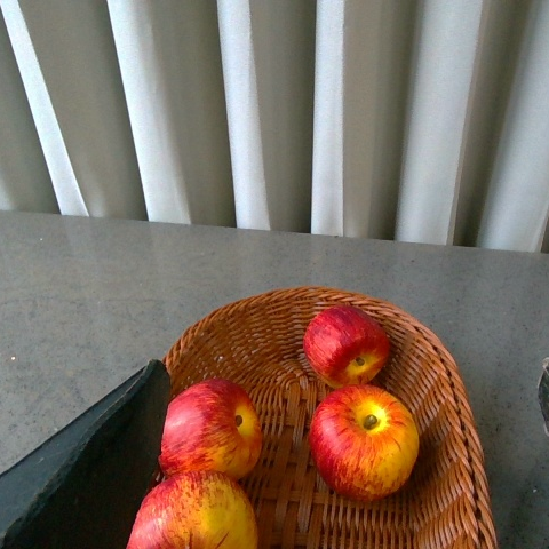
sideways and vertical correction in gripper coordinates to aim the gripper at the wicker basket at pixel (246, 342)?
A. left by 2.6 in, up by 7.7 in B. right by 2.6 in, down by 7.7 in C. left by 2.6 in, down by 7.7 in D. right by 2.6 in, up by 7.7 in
C.
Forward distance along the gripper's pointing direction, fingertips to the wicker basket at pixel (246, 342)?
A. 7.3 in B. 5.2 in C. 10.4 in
C.
